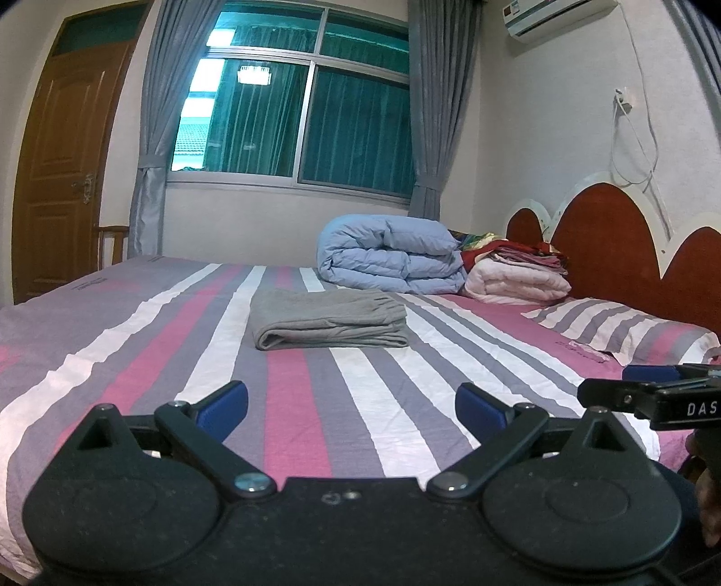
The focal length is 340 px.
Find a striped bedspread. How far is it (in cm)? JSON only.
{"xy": [146, 332], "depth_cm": 49.3}
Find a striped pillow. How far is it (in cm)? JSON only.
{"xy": [619, 330], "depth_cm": 69.3}
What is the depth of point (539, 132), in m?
1.47
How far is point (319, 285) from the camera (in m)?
1.08
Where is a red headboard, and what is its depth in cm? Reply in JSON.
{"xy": [602, 232], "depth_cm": 107.3}
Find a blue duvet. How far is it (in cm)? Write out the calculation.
Pixel: (386, 253)
Endpoints: (318, 247), (461, 258)
Size in the image = sqrt((461 - 318)**2 + (258 - 247)**2) = 143 px
True size ~ 52.7 cm
Distance = focal length * true size / size in the image = 340 * 52.7 / 143 = 125.3 cm
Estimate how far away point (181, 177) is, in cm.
167.0
